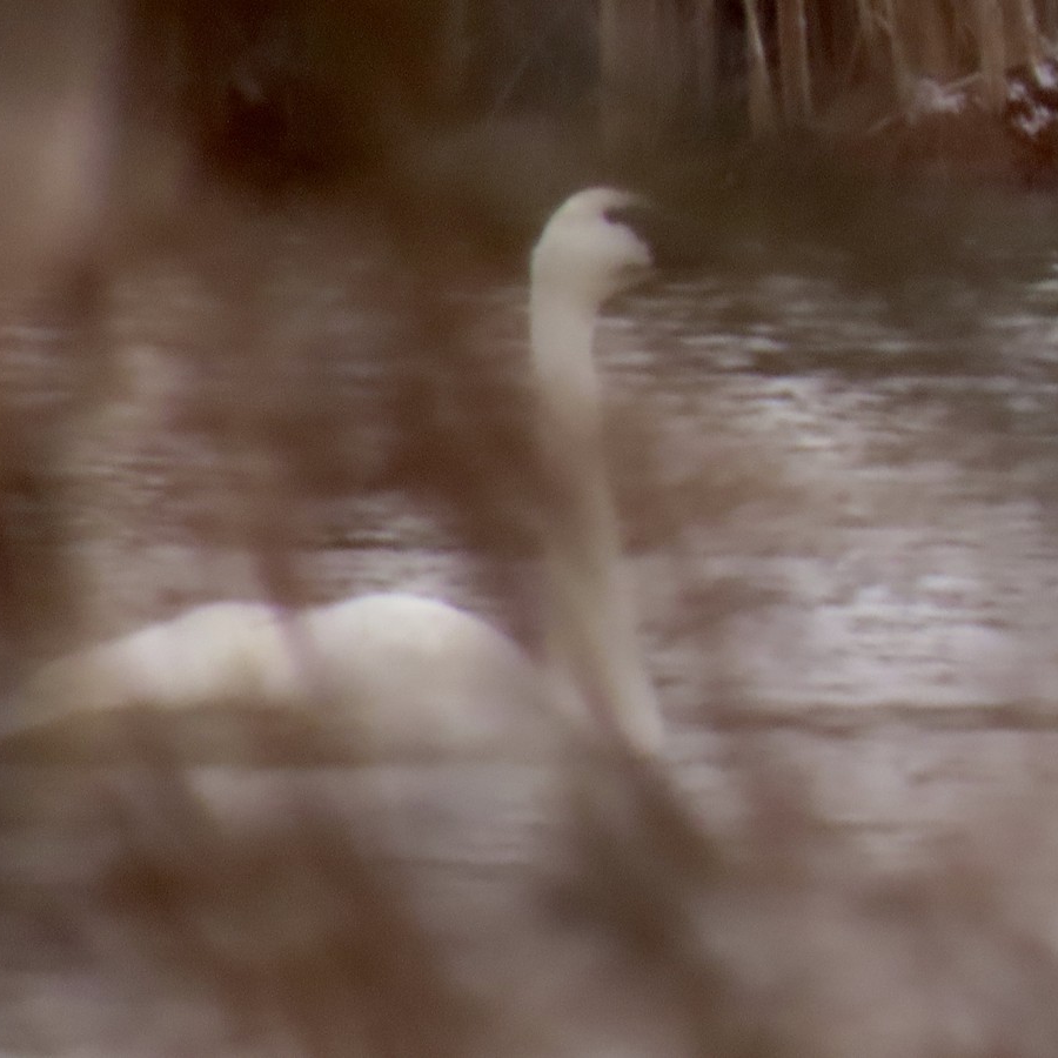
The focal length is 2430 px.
The distance between the lens and the white swan is 3.36 m.
The distance between the lens and the spot at pixel (140, 278) is 3.19 m.
The distance between the lens and the spot at pixel (53, 799) is 3.18 m.
